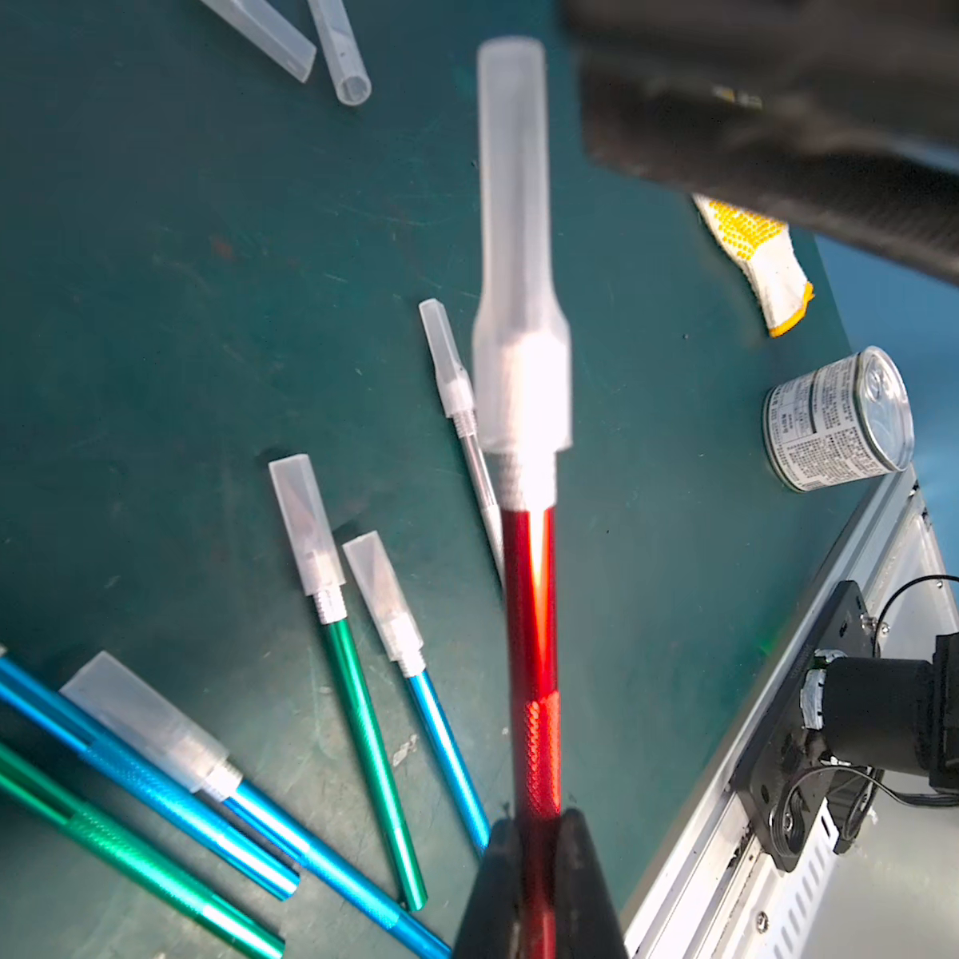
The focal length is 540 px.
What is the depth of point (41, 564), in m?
0.131
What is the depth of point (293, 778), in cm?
16.0
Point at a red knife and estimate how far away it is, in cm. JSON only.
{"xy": [532, 648], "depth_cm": 7.6}
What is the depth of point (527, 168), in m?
0.067
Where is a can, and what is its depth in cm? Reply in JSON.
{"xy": [838, 420], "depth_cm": 32.4}
